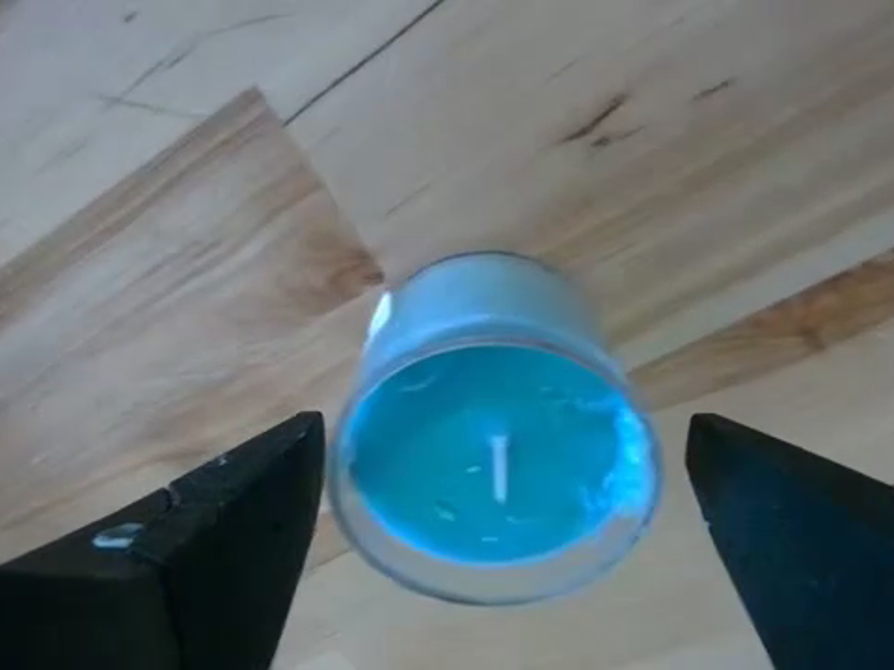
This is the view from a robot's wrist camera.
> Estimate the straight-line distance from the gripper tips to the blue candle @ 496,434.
14 millimeters
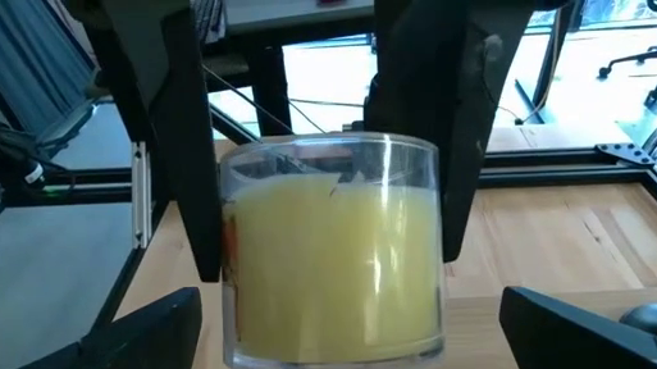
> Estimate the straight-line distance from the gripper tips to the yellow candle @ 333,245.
39 millimeters
